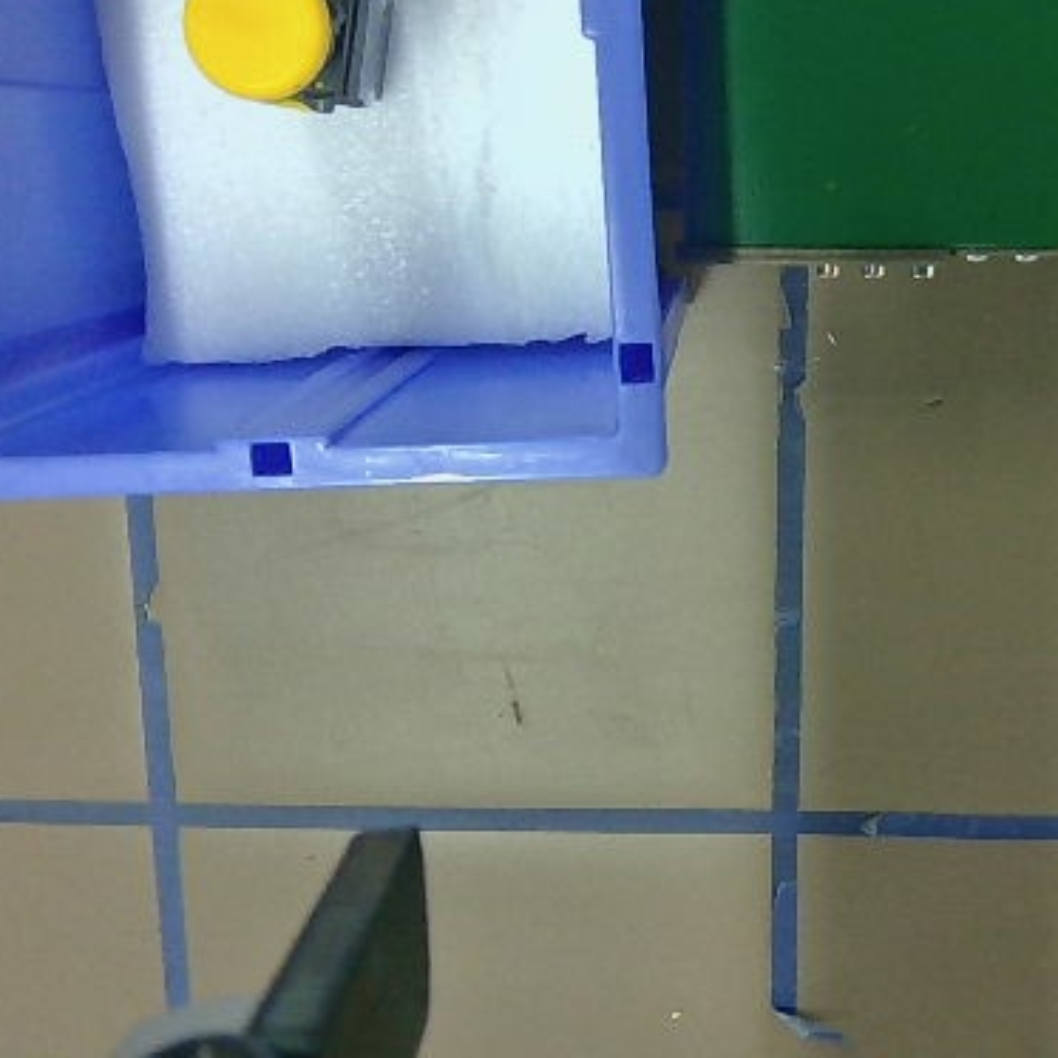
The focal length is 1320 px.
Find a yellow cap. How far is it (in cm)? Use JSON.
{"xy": [256, 15], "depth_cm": 34.4}
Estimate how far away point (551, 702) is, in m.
0.498
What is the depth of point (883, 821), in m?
0.505
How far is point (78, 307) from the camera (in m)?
0.410
